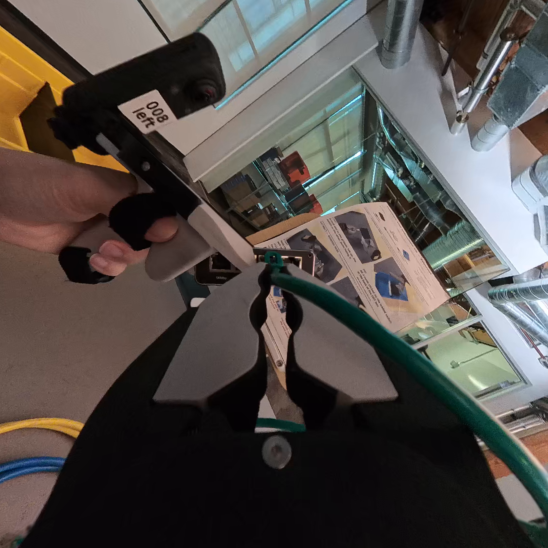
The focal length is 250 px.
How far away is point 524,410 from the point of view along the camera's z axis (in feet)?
11.153

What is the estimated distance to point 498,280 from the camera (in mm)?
2923

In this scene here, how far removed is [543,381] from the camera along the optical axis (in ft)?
9.784

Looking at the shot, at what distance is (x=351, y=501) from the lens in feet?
0.138

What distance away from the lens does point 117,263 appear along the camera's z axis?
0.190 metres

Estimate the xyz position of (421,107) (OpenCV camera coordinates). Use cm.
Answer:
(159.3, -178.2, 265.3)

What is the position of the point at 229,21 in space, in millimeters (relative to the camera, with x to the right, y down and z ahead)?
(-420, -2427, 2453)

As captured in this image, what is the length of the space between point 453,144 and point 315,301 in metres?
3.311

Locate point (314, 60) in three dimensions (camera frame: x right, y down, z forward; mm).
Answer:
(487, -2531, 2992)

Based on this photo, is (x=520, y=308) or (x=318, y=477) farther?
(x=520, y=308)

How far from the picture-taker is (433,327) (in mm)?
3715

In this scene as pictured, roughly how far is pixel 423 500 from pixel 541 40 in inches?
101.99

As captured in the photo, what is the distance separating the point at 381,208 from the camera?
606 millimetres

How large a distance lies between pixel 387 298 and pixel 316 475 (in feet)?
1.633

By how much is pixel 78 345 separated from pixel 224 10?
3265mm

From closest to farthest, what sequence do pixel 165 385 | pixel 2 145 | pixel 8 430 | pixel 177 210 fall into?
pixel 165 385, pixel 177 210, pixel 8 430, pixel 2 145

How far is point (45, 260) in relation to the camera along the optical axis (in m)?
0.323

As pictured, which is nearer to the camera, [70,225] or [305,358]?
[305,358]

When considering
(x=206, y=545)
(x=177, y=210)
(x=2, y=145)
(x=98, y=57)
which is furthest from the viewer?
(x=98, y=57)

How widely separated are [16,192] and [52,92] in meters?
0.362

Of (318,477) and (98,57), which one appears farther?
(98,57)

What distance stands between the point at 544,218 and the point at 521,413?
121.75 inches

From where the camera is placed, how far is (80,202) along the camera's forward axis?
15.7 centimetres
